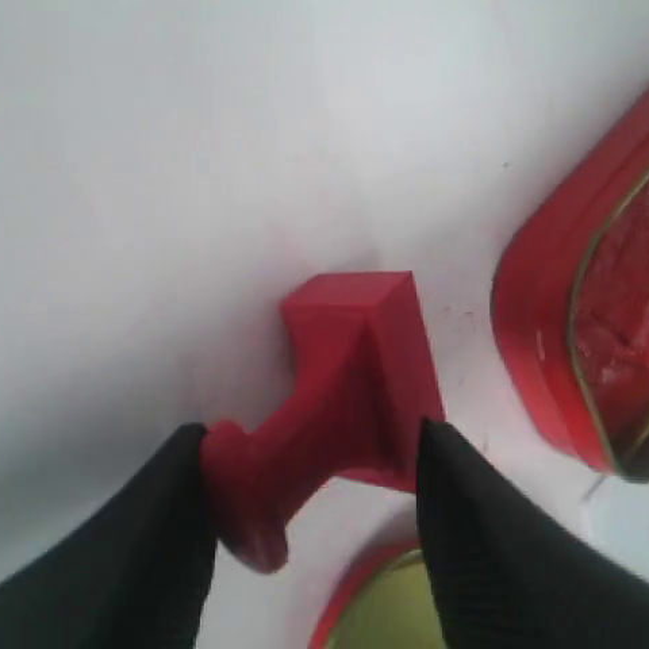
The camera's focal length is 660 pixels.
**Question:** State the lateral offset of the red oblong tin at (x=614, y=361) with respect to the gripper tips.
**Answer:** 3.6 in right

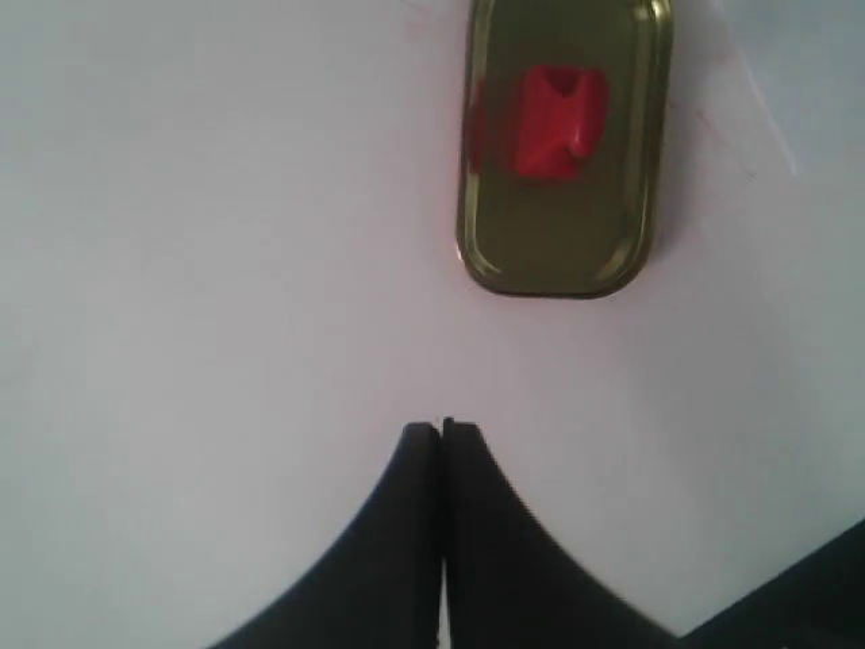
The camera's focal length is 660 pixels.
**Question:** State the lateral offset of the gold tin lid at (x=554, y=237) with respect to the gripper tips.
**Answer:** 2.0 in right

